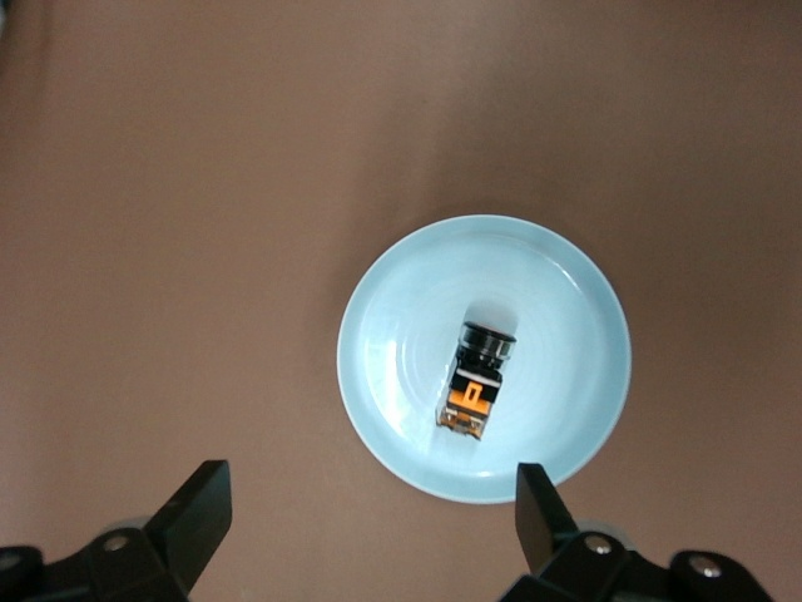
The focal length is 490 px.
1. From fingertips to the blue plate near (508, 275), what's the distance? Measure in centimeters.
18.5
